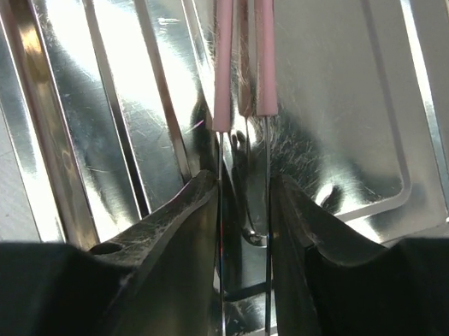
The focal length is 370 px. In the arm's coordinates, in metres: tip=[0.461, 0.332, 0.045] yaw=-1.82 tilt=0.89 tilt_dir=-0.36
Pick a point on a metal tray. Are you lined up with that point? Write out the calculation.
Metal tray: pixel (418, 138)
Spot straight below the gripper: (236, 173)
Gap right in the image: about 0.094 m
Gap up in the image: about 0.017 m
Image right, in the arm's axes = (cos(yaw), sin(yaw)) = (cos(-1.82), sin(-1.82)) = (-0.247, -0.969)
Image up, in the arm's axes = (-sin(yaw), cos(yaw)) = (0.969, -0.247)
Move = gap right * image right + gap up * image up = 0.094 * (-0.247, -0.969) + 0.017 * (0.969, -0.247) = (-0.007, -0.095) m
New position = tip + move = (0.461, 0.332) + (-0.007, -0.095) = (0.454, 0.237) m
Length of the move = sqrt((-0.007)^2 + (-0.095)^2) = 0.095 m
Lined up (within 0.02 m)? 0.095 >= 0.02, so no
